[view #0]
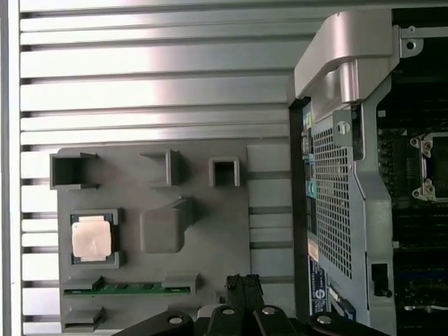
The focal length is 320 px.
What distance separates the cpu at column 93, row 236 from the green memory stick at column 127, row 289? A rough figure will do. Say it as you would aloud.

seven centimetres

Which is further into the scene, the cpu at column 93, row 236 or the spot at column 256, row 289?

the cpu at column 93, row 236

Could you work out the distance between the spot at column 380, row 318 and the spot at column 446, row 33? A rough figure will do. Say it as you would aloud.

eighteen centimetres

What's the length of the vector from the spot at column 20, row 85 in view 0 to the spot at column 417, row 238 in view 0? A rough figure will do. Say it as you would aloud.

forty-eight centimetres

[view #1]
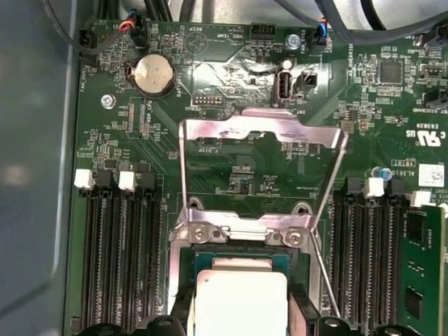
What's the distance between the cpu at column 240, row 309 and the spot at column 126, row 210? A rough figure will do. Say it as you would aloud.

seven centimetres

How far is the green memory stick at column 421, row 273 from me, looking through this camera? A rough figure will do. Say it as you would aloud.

fourteen centimetres

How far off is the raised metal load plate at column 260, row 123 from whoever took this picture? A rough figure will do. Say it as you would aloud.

sixteen centimetres

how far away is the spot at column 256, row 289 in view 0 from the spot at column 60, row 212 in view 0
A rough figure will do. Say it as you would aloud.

thirty centimetres

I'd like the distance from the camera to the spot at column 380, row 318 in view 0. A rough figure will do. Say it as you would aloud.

nineteen centimetres

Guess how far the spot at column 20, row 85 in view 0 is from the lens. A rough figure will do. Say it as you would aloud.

thirty-eight centimetres

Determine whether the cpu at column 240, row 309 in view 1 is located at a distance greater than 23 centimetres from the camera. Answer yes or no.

no

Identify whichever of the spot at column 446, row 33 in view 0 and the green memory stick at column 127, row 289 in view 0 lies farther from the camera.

the green memory stick at column 127, row 289 in view 0

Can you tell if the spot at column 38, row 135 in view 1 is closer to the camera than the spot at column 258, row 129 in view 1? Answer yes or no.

yes

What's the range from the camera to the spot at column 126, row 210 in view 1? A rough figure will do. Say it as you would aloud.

sixteen centimetres

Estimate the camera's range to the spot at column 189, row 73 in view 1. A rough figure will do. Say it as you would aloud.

seventeen centimetres

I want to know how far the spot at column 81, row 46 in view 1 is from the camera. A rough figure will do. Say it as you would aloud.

fifteen centimetres

